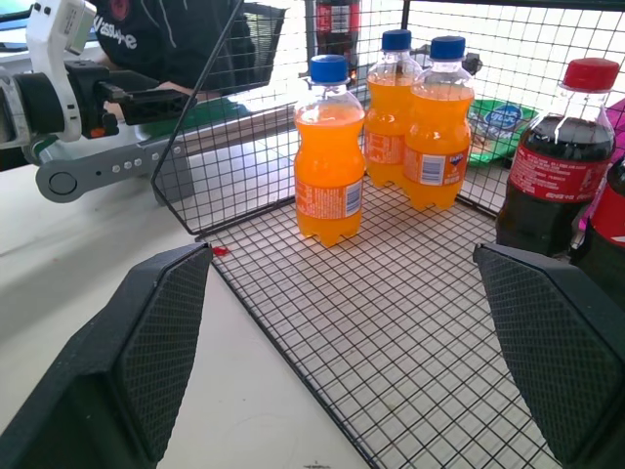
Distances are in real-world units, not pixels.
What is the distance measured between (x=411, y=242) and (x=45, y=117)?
0.341 meters

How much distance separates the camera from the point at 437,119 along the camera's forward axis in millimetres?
353

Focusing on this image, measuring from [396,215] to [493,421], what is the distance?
0.218 metres

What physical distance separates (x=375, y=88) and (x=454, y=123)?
0.291 feet

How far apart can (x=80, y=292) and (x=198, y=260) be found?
11.75 inches

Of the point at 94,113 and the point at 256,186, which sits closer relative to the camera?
the point at 94,113

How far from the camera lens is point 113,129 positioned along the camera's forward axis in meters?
0.375

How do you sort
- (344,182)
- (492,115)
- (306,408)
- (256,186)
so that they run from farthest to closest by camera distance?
(492,115) > (256,186) > (344,182) > (306,408)

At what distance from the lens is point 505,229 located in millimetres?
319

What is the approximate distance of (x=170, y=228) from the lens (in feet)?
1.331

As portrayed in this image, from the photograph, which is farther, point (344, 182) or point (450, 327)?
point (344, 182)

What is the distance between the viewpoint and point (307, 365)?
0.262 meters

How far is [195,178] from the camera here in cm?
47.2

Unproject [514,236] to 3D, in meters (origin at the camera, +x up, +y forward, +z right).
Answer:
(-0.004, 0.313, 0.167)

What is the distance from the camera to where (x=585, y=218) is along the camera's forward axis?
11.62 inches

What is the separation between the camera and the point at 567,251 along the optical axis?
0.320 meters

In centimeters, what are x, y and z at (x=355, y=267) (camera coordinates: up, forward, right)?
(-3.0, 34.2, 4.2)

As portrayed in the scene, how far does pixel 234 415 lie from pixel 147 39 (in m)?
0.876

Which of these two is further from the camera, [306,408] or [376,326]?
[376,326]

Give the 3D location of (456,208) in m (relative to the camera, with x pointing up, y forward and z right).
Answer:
(0.025, 0.405, 0.155)

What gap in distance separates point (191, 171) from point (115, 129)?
10.9 centimetres

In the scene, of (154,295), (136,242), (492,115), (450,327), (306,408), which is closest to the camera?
(154,295)

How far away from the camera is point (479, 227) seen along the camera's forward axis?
0.376m
